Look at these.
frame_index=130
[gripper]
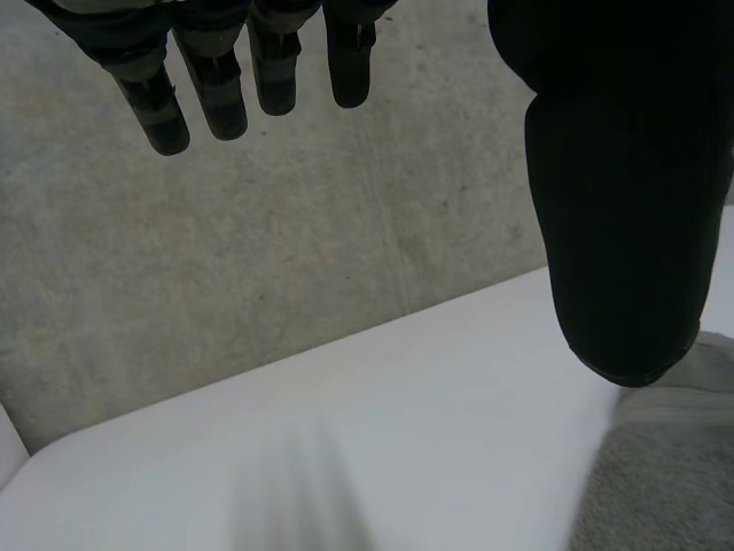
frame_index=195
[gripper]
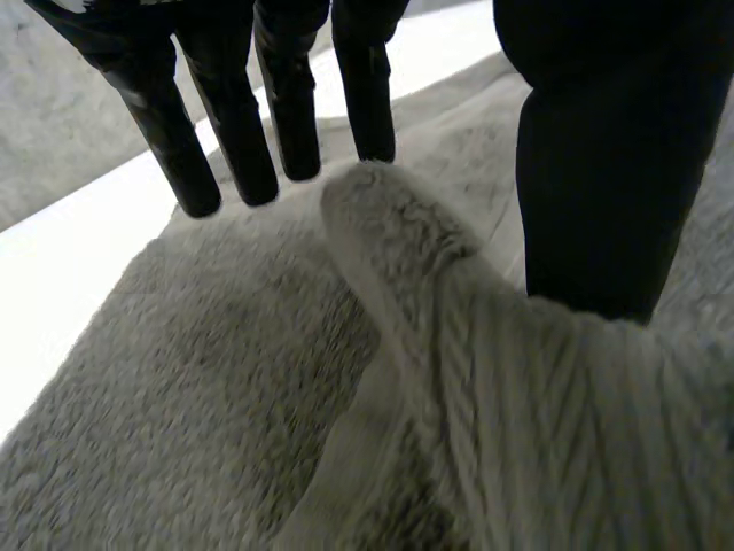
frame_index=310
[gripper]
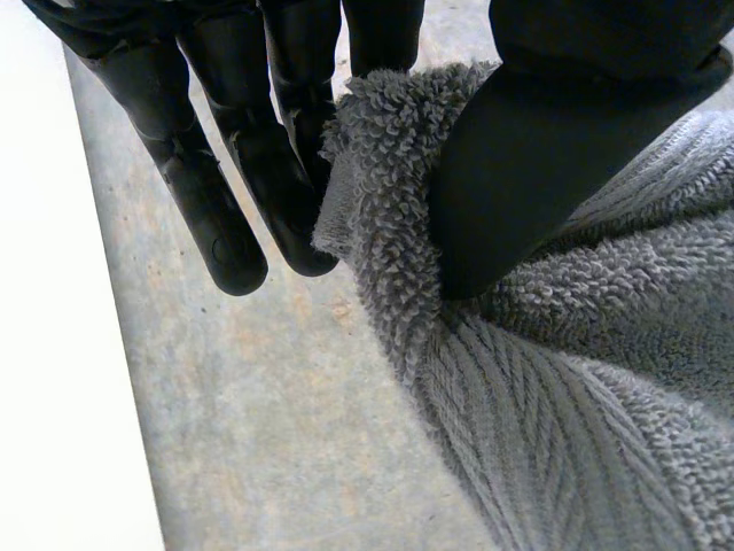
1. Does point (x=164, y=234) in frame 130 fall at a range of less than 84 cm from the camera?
Yes.
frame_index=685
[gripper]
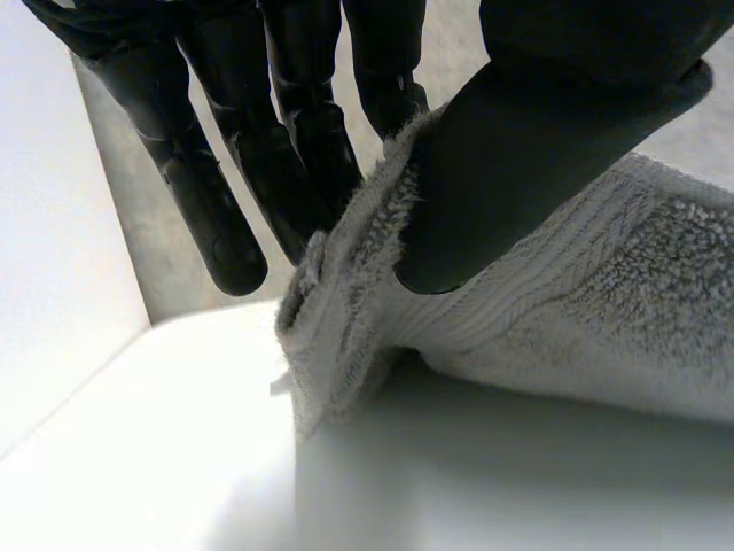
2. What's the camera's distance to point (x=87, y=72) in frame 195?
53.2 cm.
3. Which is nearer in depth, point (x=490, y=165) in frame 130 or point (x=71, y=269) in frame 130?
Point (x=71, y=269) in frame 130.
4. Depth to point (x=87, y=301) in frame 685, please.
50.8 cm.
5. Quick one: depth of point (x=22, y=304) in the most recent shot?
41.1 cm.
